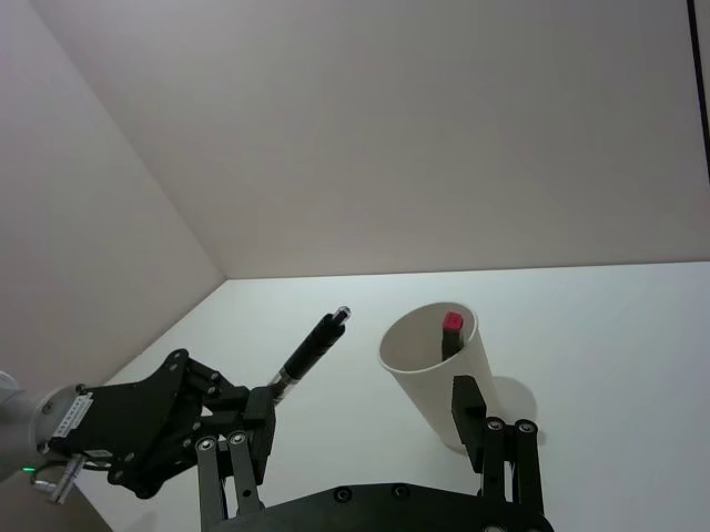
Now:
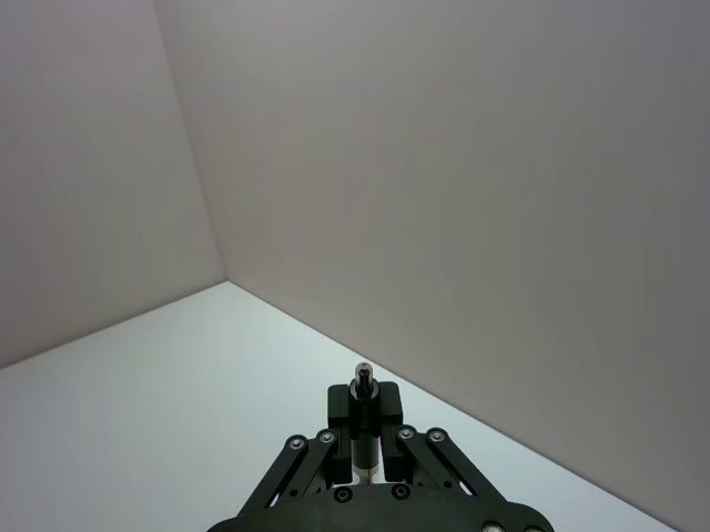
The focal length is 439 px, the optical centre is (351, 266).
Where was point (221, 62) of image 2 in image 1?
[156, 89]
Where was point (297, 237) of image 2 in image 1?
[273, 205]
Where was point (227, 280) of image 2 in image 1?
[227, 279]
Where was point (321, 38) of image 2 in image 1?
[232, 31]
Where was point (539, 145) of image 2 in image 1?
[416, 36]
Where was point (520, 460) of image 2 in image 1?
[503, 280]
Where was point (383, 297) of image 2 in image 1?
[358, 217]
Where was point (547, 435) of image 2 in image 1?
[514, 253]
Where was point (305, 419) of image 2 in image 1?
hidden
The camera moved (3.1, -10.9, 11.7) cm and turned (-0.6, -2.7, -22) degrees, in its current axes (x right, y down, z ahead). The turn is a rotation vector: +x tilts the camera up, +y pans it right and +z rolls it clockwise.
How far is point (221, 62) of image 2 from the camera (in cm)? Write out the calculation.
In image 1: (156, 89)
Lens distortion: small
With the camera's turn undone = (156, 89) rotated by (0.6, 2.7, 22) degrees = (259, 31)
Shift in x = 259 − 221 = 38 px
Pixels from centre = 259 − 351 = -92 px
Depth = (focal length × move right − pixels from centre × move ahead) / shift = (439 × 3.1 − (-92) × 11.7) / 38 = (1360.9 − (-1076.4)) / 38 = 2437.3 / 38 = 64.1 cm
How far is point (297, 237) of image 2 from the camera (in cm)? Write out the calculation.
In image 1: (273, 205)
Lens distortion: small
With the camera's turn undone = (273, 205) rotated by (0.6, 2.7, 22) degrees = (323, 180)
Shift in y = 180 − 237 = -57 px
Pixels from centre = 180 − 266 = -86 px
Depth = (focal length × move down − pixels from centre × move ahead) / shift = (439 × (-10.9) − (-86) × 11.7) / (-57) = (-4785.1 − (-1006.2)) / (-57) = -3778.9 / (-57) = 66.3 cm
